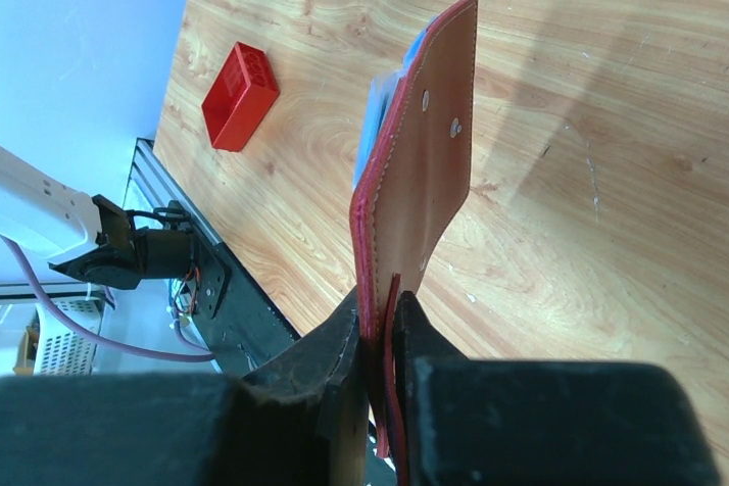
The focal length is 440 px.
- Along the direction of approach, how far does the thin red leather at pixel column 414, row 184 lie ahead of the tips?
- Roughly 2.6 cm.
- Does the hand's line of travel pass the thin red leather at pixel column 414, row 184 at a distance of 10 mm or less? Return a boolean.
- False
